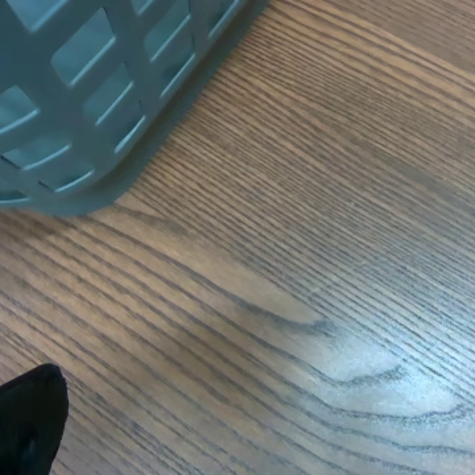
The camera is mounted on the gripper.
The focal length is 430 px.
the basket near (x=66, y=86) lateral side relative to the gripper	left
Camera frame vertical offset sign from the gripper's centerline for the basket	up
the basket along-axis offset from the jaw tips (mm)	59
